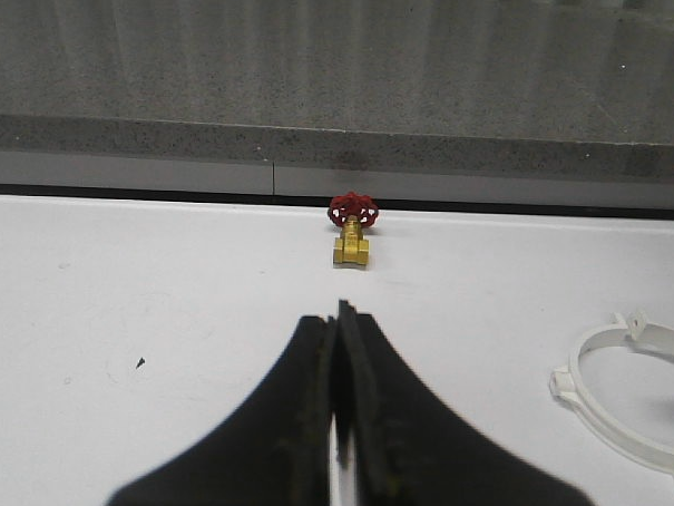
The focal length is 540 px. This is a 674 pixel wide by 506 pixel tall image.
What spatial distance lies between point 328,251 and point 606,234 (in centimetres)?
30.3

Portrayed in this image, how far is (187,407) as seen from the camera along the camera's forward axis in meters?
0.40

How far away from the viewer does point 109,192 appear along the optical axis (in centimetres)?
61.0

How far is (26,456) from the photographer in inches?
14.34

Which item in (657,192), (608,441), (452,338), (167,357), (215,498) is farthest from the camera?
(657,192)

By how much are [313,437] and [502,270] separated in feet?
1.62

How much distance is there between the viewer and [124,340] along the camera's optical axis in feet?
1.46

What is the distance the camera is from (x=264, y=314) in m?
0.48

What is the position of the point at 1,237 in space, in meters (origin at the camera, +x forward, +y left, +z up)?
(0.542, 0.331, 0.015)

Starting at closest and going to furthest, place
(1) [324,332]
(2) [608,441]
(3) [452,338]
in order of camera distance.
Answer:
(1) [324,332], (2) [608,441], (3) [452,338]

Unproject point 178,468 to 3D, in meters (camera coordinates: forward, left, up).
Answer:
(0.065, 0.018, -0.025)

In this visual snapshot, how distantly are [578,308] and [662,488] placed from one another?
169 millimetres

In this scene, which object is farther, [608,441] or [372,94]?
[372,94]

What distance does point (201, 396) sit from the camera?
1.338 feet

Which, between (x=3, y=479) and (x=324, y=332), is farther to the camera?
(x=3, y=479)

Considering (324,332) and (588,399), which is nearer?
(324,332)

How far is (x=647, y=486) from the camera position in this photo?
0.37 metres

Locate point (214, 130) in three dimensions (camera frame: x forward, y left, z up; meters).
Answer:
(0.551, 0.125, 0.124)

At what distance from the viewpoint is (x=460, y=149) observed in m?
0.56

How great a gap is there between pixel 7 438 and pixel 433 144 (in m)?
0.44

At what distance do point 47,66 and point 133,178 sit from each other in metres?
0.20

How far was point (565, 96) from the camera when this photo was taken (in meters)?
0.64

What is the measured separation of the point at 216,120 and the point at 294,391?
1.658ft
